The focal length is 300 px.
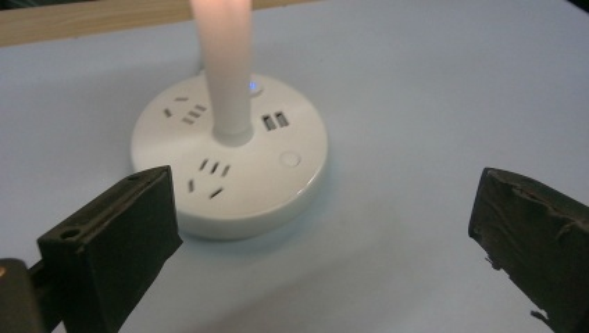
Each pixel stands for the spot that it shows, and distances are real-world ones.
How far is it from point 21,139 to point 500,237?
0.27 m

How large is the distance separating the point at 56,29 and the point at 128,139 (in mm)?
178

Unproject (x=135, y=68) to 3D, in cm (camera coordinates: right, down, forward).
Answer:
(-13.1, -8.1, 24.6)

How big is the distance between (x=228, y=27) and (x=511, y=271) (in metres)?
0.12

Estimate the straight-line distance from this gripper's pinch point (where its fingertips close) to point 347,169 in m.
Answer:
0.10

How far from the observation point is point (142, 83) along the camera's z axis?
9.32 inches

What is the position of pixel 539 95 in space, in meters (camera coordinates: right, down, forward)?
(0.235, -0.069, 0.287)

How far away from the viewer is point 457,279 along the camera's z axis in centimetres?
17.6

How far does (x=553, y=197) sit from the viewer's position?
6.8 centimetres

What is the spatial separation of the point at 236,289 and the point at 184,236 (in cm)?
4.3

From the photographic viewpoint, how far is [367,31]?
1.038ft

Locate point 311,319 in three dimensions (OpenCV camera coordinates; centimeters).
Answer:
(0.9, 7.9, 15.5)

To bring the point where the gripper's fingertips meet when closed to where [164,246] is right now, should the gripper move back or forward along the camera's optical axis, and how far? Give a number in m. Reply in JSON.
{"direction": "back", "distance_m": 0.032}

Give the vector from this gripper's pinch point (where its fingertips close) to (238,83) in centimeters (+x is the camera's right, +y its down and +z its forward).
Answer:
(-3.6, -4.7, 2.9)

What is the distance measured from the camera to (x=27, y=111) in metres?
0.21

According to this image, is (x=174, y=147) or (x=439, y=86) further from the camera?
(x=439, y=86)

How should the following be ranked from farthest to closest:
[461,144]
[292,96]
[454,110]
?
[454,110]
[461,144]
[292,96]

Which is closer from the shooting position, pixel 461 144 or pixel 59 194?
pixel 59 194

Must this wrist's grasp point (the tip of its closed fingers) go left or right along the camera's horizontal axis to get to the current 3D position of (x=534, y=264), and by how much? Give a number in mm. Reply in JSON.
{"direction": "right", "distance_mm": 45}

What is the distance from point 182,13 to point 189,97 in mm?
183

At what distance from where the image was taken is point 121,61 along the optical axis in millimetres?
249

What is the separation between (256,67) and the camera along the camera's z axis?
0.26 m

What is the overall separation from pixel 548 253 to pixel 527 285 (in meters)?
0.01

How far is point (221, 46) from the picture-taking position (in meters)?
0.12

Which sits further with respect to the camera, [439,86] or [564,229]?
[439,86]

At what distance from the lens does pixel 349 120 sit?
9.44 inches

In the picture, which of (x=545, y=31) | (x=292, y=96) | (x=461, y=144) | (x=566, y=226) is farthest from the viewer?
(x=545, y=31)
